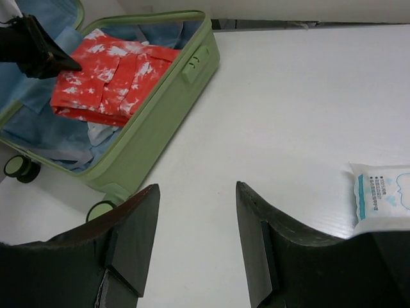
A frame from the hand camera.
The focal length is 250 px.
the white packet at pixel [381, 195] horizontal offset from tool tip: 20.7 centimeters to the right
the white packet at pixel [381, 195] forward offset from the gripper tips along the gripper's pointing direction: 6.7 centimeters
